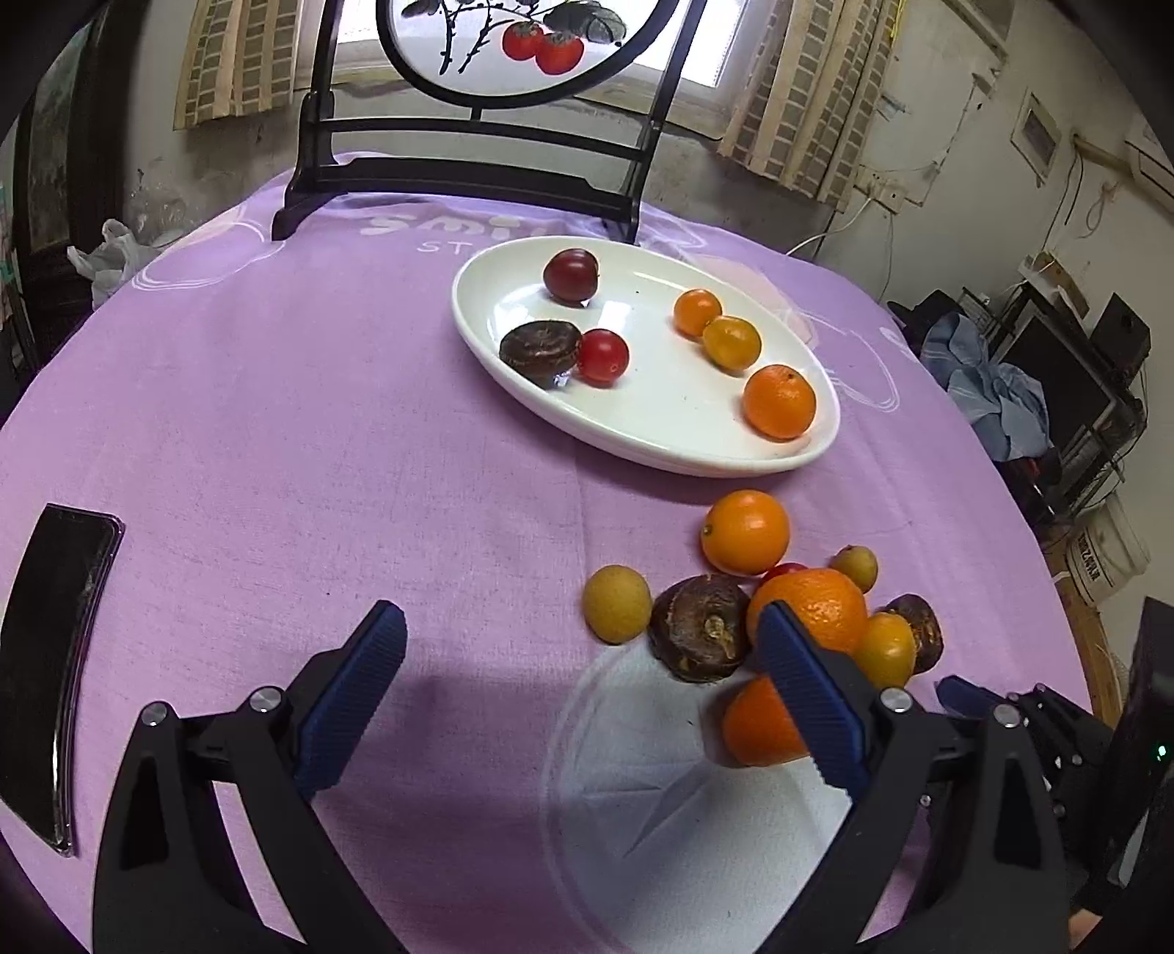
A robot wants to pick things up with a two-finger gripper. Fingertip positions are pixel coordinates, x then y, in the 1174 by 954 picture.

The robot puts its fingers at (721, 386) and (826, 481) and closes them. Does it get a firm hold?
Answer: Yes

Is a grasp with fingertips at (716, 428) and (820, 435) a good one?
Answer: No

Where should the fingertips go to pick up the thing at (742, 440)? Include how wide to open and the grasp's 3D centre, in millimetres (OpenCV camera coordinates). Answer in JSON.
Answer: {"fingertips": [[726, 382], [834, 459]], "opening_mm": 85, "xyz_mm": [126, -39, 259]}

